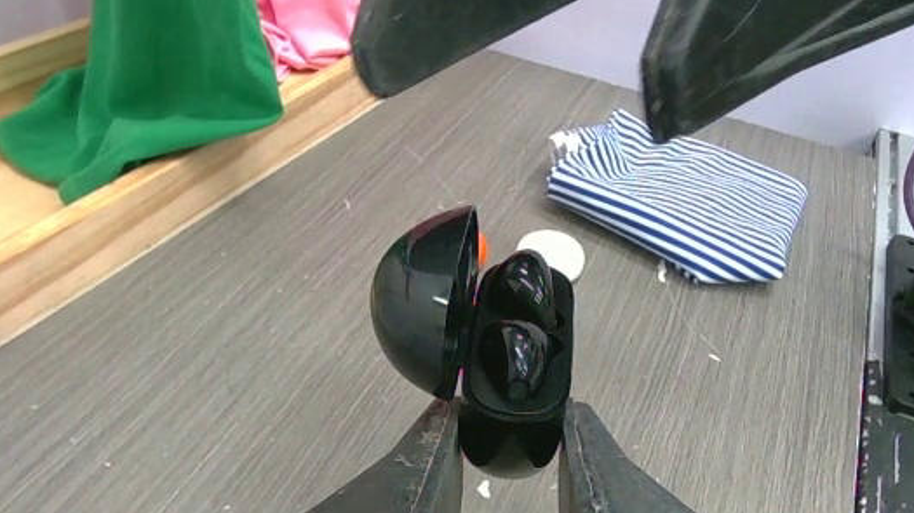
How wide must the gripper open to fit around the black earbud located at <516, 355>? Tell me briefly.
Around 0.012 metres, I'd say.
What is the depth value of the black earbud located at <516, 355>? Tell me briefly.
0.121 metres or so.
